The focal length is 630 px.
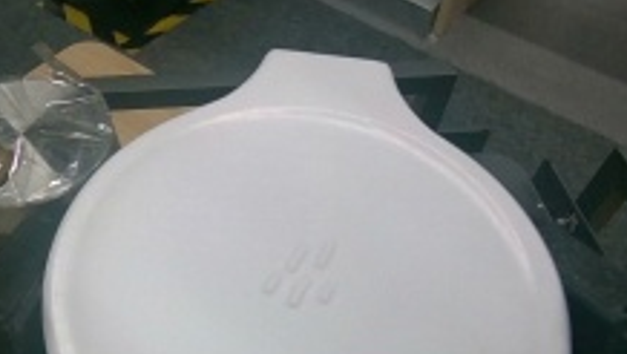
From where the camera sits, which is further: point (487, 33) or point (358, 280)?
point (487, 33)

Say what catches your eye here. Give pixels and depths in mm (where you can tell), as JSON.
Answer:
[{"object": "foil-capped jar", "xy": [18, 145]}, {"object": "white lid", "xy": [306, 315], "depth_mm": 78}]

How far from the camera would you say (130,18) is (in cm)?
159.2

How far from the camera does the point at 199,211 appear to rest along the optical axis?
0.086 m

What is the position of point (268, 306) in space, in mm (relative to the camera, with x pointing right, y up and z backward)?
(-6, -16, -78)

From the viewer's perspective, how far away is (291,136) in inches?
3.75

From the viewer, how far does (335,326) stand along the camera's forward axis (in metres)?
0.077

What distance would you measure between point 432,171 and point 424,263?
1.5 cm

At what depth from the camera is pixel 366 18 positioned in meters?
1.769

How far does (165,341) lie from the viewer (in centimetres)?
7.2

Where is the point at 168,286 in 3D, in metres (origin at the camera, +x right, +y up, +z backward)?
(-0.018, -0.014, -0.077)

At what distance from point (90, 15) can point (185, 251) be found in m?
1.666

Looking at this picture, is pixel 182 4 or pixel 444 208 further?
pixel 182 4

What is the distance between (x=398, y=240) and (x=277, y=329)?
0.021 m

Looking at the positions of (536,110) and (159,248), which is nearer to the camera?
(159,248)

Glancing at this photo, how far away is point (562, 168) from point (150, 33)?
1.028m

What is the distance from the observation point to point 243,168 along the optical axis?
92mm

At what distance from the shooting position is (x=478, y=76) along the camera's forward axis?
1.661 m
